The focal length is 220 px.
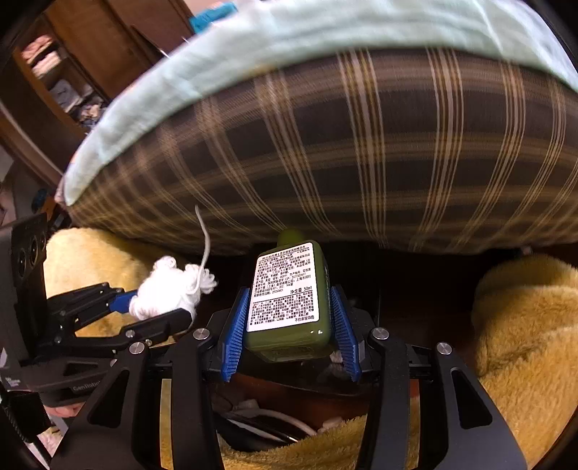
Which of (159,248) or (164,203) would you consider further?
(159,248)

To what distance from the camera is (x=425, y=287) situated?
0.348 meters

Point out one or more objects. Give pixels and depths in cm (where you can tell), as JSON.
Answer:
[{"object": "yarn", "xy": [169, 289], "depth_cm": 14.7}, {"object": "fluffy yellow blanket", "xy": [523, 336]}, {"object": "small green bottle", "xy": [289, 299], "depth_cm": 10.0}]

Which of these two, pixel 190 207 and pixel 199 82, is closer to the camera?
pixel 199 82

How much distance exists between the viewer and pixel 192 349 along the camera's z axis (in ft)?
0.221

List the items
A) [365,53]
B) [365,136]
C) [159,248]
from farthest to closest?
1. [159,248]
2. [365,136]
3. [365,53]

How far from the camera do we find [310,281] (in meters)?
0.104

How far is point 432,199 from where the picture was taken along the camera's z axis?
4.31 inches

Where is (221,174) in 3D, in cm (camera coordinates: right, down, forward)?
(-4.2, -4.1, 13.3)

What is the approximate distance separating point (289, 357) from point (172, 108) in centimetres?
15.6

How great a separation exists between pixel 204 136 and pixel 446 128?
0.417ft

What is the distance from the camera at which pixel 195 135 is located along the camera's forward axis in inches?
4.48

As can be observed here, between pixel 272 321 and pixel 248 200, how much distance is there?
0.290ft

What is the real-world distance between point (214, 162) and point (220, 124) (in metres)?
0.028

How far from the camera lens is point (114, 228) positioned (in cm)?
27.6

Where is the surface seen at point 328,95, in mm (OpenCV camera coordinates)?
(18, -62, 81)

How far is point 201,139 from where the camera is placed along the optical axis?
0.114 m

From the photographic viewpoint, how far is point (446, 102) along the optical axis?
0.064m
